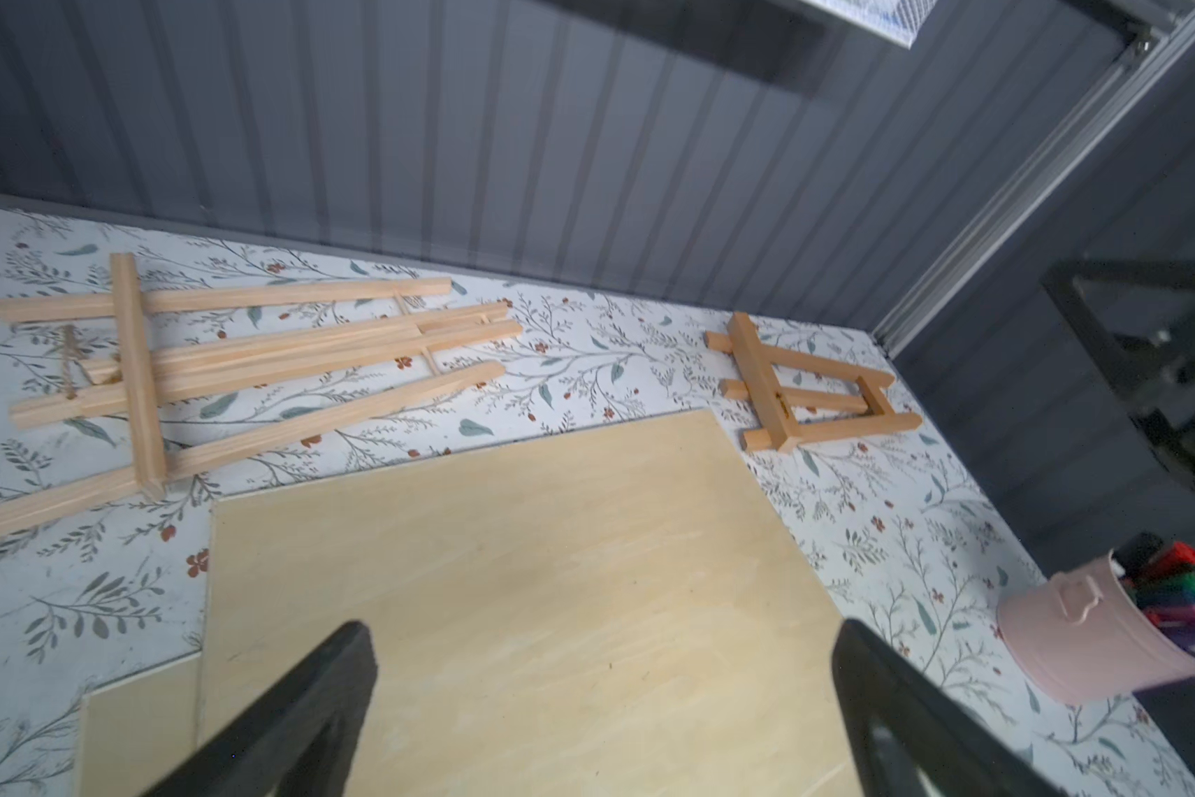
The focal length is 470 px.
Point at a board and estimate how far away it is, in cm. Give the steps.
Position in the image: (588, 594)
Endpoints: (209, 602), (831, 602)
Apparent size = 831 - 209 = 622 px
True size ≈ 47.4 cm
Depth = focal length * true size / apparent size = 470 * 47.4 / 622 = 35.8 cm
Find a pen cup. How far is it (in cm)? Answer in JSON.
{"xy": [1082, 641], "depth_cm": 40.6}
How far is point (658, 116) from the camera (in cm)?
51.7
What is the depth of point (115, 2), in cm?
38.8
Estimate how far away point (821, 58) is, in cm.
49.9
